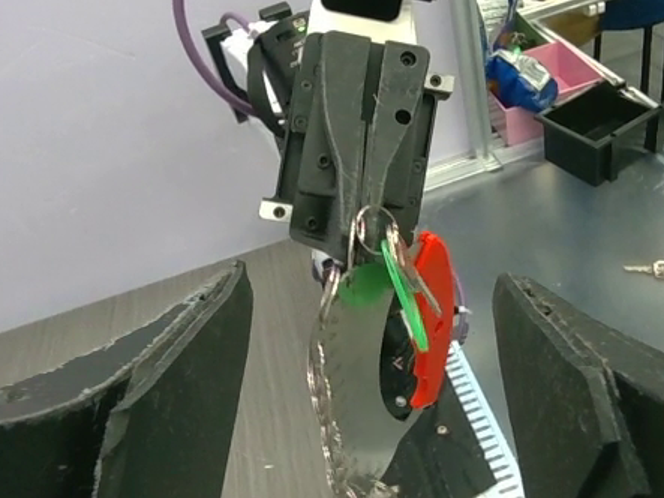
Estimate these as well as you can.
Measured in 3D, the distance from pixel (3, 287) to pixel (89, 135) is 28 centimeters.
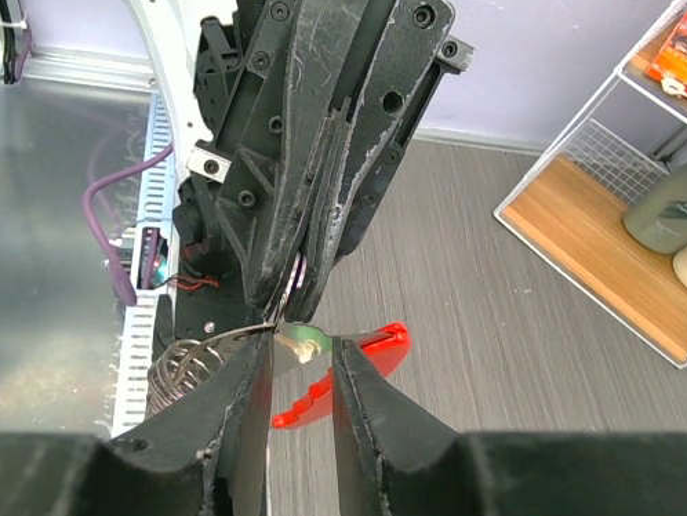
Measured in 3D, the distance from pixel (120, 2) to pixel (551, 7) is 54 centimeters.
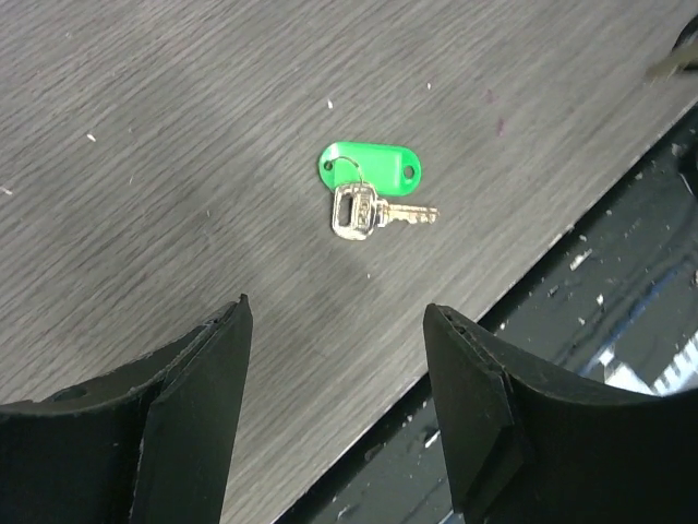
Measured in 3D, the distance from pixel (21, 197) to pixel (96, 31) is 7 centimeters.
